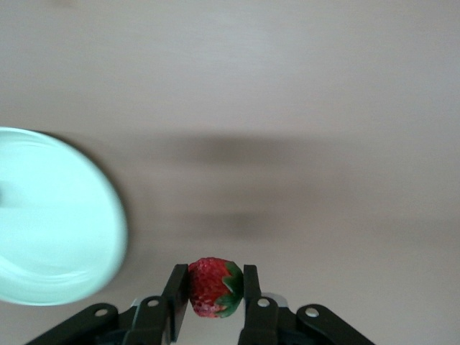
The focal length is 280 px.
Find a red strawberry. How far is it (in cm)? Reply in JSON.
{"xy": [207, 290], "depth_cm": 14.6}
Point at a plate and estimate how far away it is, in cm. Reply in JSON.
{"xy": [50, 215], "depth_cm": 30.4}
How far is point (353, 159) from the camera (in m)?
0.289
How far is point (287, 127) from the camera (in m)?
0.280
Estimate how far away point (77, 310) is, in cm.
34.4
